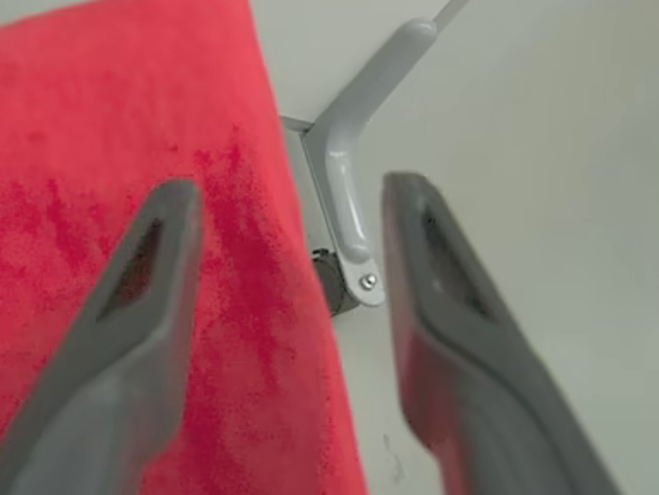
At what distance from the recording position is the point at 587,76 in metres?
1.55

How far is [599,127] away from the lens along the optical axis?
1453 millimetres

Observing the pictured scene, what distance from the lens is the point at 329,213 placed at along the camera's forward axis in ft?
2.64

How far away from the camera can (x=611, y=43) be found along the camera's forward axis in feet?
5.57

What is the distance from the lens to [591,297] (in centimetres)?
115.1

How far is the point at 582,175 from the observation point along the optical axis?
4.360 ft

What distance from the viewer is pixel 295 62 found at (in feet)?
2.54

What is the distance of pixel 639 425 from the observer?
1054 mm
